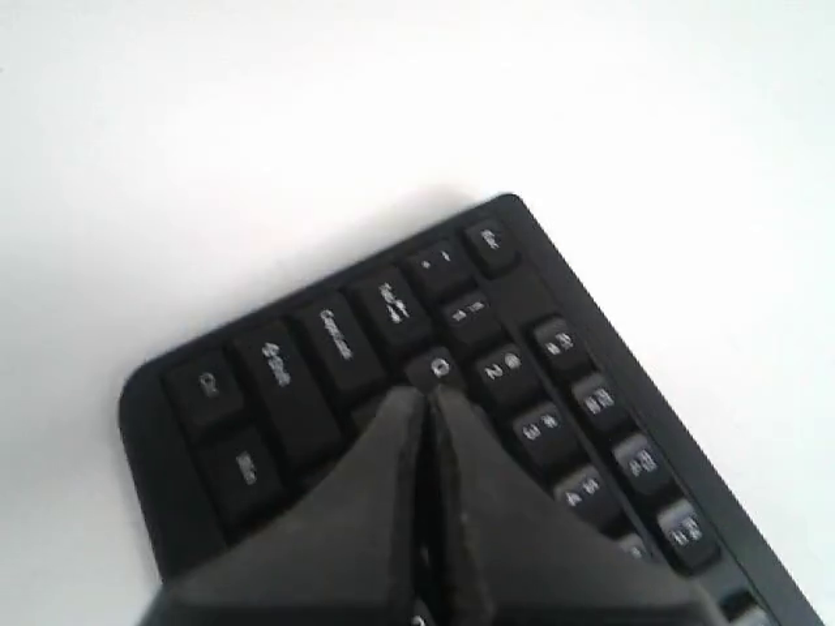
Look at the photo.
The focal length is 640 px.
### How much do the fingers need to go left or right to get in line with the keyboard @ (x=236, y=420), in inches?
2.0in left

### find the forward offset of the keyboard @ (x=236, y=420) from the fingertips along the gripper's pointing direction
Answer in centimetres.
5.3cm

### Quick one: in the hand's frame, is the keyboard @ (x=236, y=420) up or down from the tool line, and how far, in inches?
0.9in down

